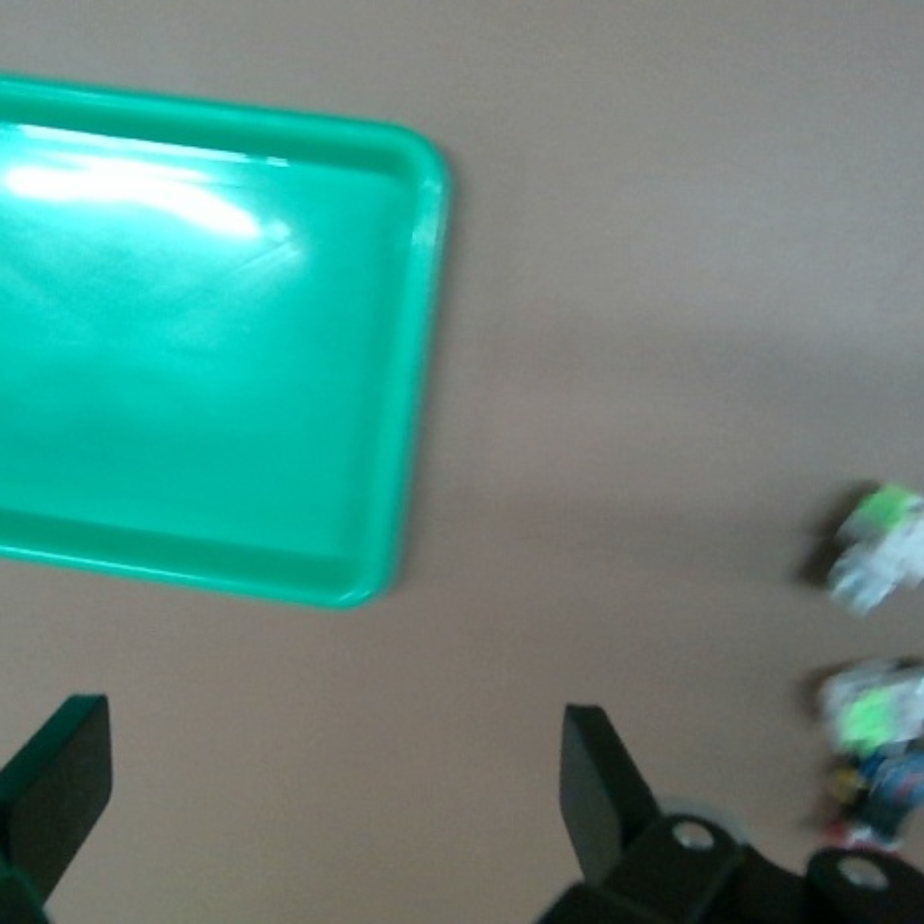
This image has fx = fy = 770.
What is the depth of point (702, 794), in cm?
47.0
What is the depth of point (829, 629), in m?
0.441
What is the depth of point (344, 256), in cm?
40.0
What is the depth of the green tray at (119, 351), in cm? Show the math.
Physical size ≈ 24.7 cm
Opposite edges: (52, 563), (115, 91)
Size in pixels = √((115 − 52)² + (563 − 91)²) = 476 px
Distance from the camera = focal length × physical size ÷ size in pixels = 770 × 24.7 ÷ 476 = 40.0 cm
